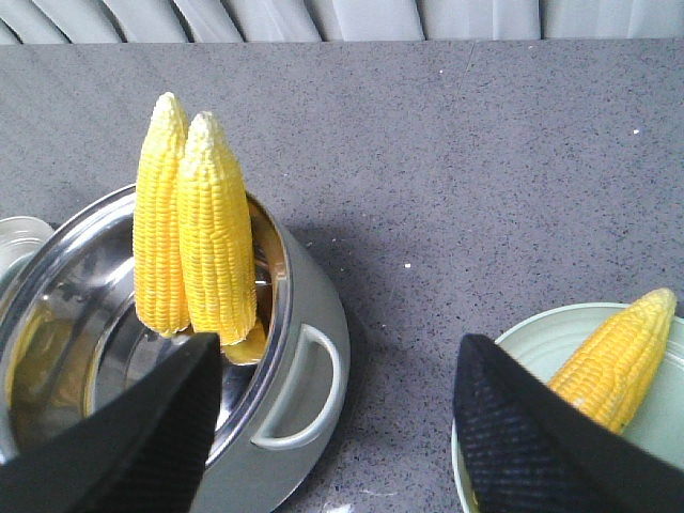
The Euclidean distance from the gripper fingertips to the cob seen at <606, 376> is 25.7 cm.
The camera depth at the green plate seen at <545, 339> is 37.4 cm.
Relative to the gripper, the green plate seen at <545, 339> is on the right.
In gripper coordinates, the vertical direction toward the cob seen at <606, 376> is down.
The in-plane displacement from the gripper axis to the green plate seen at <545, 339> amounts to 14.6 cm right and 12.8 cm down.
